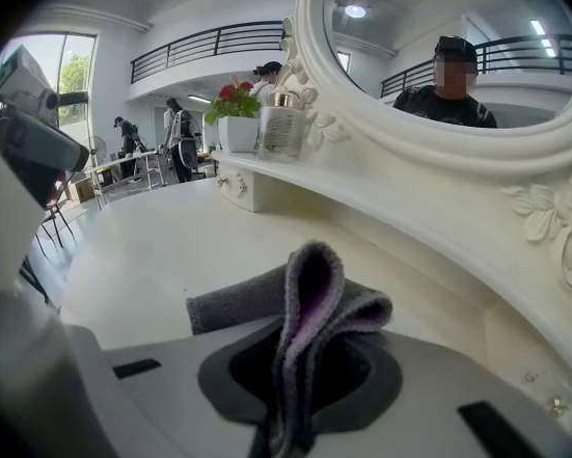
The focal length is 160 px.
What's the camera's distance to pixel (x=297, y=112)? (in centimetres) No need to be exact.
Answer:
Approx. 18 cm.
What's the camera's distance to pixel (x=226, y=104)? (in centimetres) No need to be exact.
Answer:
Approx. 25 cm.
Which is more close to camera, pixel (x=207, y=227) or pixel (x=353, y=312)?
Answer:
Pixel (x=353, y=312).
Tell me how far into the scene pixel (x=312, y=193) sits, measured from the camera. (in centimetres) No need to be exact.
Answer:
Approx. 29 cm.
